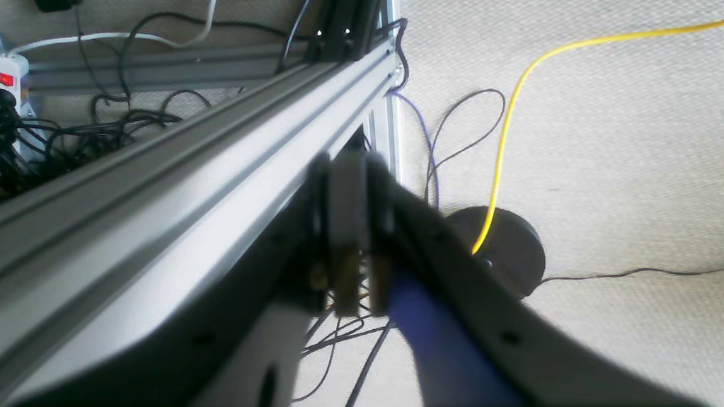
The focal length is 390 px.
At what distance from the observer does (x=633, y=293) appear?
0.746 metres

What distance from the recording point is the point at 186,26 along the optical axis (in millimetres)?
679

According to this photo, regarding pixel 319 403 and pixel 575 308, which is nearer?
pixel 575 308

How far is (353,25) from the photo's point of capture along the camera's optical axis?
1.388 ft

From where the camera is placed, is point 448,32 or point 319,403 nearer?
point 448,32

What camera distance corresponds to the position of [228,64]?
689 mm

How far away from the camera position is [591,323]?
0.806 metres

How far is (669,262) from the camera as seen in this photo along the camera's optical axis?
2.283 ft

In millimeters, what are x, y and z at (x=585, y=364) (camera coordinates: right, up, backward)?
(31, -23, -54)

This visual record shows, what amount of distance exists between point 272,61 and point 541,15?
0.428 metres

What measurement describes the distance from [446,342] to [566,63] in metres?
0.622

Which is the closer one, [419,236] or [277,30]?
[419,236]

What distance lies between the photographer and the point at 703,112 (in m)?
0.563

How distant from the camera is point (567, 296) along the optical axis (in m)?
0.784

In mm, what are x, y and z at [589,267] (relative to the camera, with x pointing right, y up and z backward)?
(433, -121, -738)

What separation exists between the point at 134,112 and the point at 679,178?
0.997 metres

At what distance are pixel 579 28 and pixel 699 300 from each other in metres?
0.563
